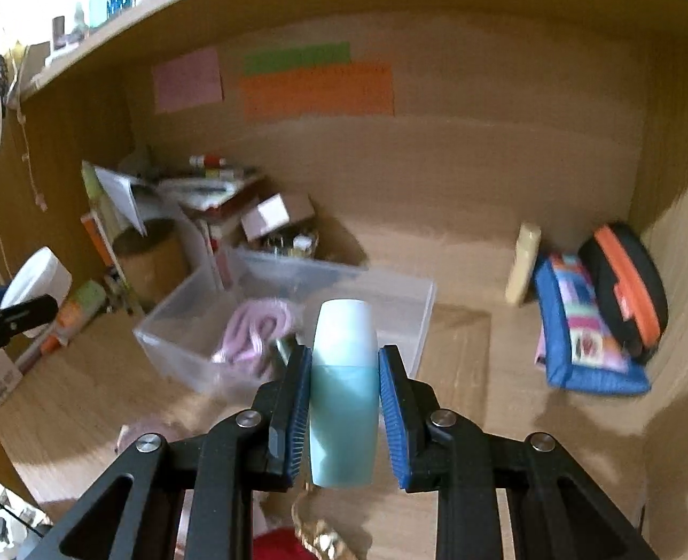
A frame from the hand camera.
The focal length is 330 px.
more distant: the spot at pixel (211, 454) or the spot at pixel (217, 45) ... the spot at pixel (217, 45)
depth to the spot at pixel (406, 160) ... 37.2 cm
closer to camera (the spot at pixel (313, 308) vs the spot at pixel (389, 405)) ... the spot at pixel (389, 405)
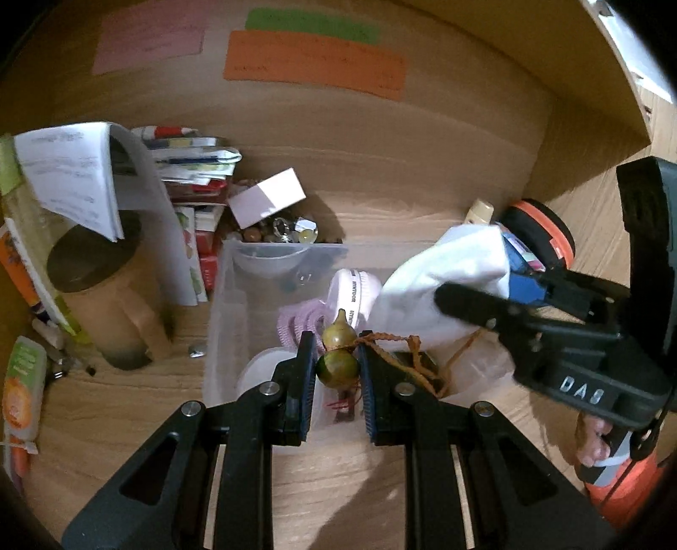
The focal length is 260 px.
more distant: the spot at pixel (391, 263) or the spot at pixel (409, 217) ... the spot at pixel (409, 217)
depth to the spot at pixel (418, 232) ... 40.4 cm
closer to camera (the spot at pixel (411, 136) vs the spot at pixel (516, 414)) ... the spot at pixel (516, 414)
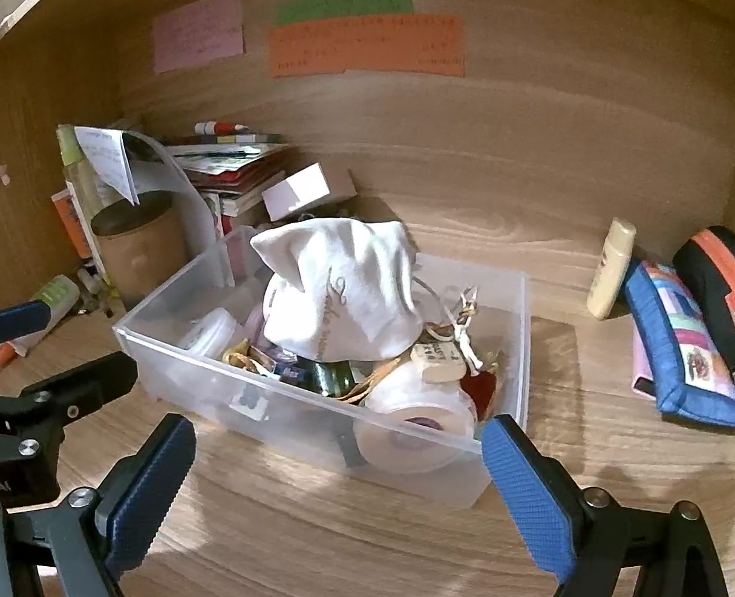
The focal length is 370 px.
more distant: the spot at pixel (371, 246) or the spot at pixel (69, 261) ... the spot at pixel (69, 261)
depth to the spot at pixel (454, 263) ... 28.5 cm
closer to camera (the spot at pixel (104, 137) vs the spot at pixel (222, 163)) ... the spot at pixel (104, 137)
